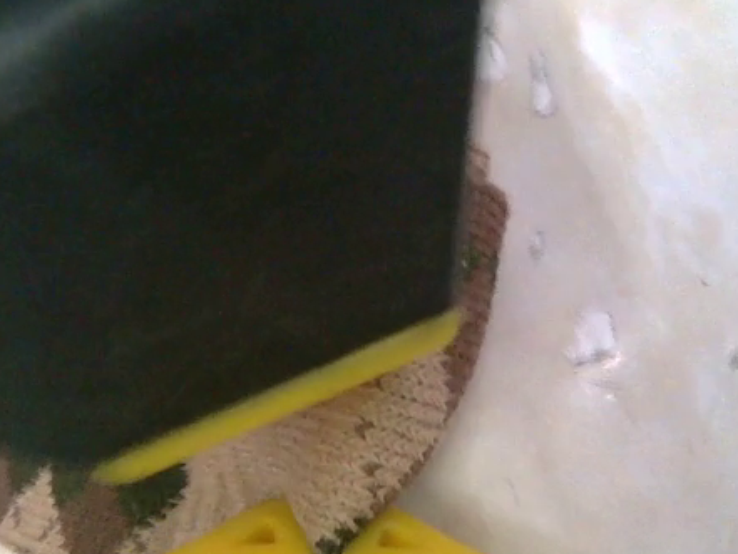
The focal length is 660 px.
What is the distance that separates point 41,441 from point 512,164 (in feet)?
0.261

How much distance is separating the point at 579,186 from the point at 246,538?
2.70 inches

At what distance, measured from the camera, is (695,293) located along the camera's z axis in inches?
3.63

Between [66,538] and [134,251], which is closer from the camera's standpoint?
[134,251]

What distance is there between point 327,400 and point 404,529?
0.064 feet

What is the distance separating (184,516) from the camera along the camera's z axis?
10.4 cm

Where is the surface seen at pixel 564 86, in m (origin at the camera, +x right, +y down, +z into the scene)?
(0.030, -0.030, 0.105)

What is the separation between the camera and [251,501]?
9.7 cm

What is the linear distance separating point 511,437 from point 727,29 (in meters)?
0.066

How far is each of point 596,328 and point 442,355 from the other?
22mm

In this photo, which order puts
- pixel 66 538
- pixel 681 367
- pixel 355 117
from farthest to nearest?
pixel 66 538 → pixel 681 367 → pixel 355 117

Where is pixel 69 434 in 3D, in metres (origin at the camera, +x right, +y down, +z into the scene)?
(-0.025, 0.013, 0.053)

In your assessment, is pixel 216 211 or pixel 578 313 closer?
pixel 216 211

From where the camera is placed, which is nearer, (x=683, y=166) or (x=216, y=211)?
(x=216, y=211)

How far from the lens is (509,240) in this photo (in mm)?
103

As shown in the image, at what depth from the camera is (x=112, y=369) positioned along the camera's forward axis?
0.161ft

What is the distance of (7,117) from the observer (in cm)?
3.2

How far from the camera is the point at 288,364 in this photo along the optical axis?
0.054 metres

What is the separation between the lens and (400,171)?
0.135 feet

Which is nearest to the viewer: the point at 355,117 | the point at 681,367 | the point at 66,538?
the point at 355,117

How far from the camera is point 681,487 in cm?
8.7

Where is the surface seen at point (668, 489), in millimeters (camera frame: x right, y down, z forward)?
(39, 28, 88)
